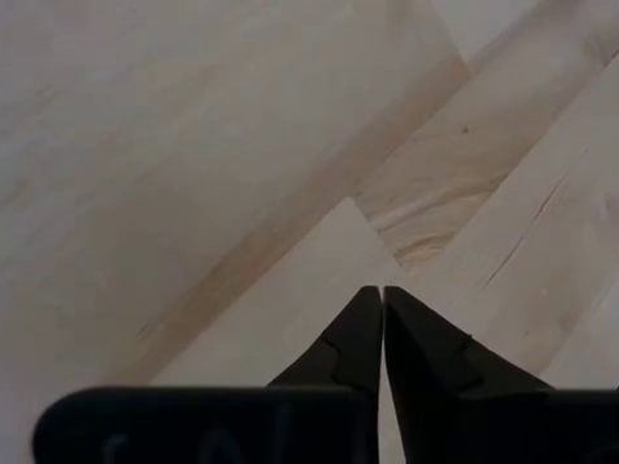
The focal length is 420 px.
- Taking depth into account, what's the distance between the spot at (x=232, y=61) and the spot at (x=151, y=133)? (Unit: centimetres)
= 3.6
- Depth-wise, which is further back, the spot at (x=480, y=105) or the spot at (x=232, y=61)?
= spot at (x=480, y=105)
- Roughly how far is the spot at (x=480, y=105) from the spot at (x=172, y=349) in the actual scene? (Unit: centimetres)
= 15.9
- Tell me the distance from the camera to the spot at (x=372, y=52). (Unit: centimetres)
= 15.9
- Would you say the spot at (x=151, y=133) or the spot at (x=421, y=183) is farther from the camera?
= spot at (x=421, y=183)
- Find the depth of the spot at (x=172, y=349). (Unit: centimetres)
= 14.1
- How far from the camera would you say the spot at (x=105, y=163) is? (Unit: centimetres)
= 13.1
